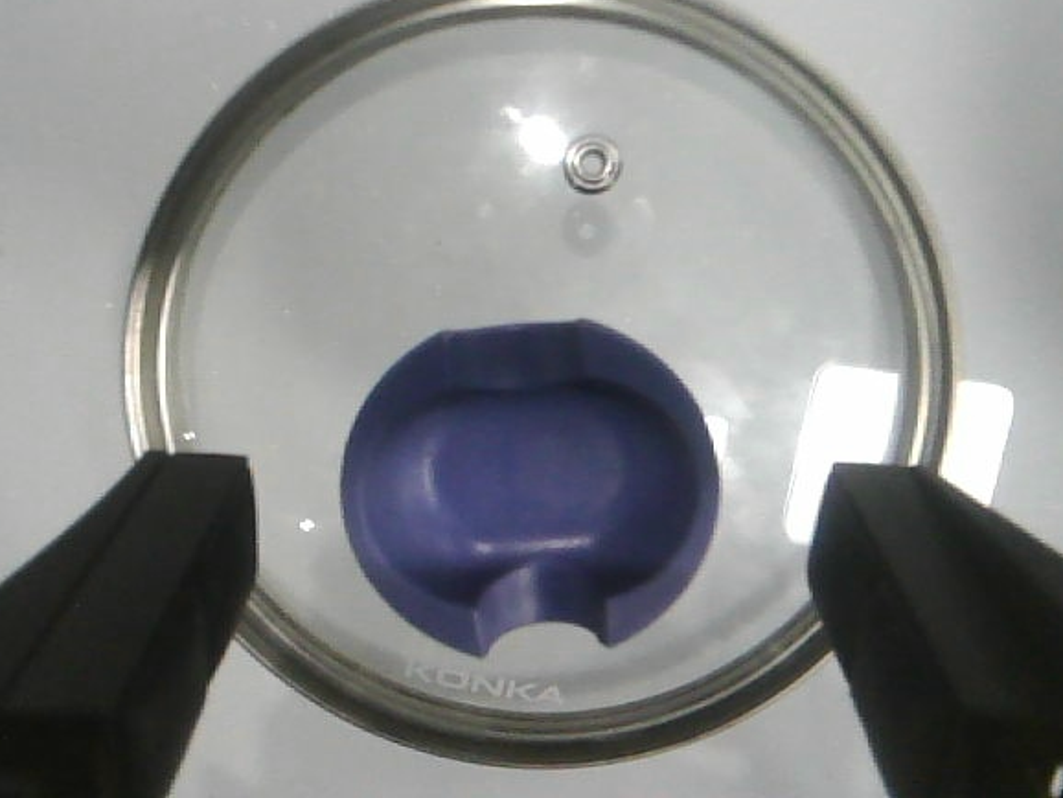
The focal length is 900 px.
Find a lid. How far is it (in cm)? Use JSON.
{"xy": [506, 155], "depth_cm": 18.1}
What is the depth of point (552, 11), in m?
0.172
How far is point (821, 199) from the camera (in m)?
0.183
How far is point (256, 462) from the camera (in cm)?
20.2
